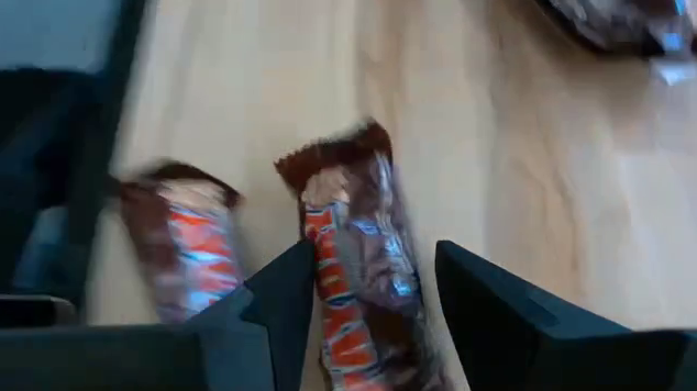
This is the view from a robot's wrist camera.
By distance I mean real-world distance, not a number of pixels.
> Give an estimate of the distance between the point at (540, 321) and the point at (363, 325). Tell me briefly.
About 0.042 metres apart.
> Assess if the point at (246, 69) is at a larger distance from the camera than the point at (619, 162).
Yes
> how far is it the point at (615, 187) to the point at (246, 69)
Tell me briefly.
0.141 metres or so.
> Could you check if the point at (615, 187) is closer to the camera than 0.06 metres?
No
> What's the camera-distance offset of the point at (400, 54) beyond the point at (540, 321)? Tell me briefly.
That's about 0.078 metres.
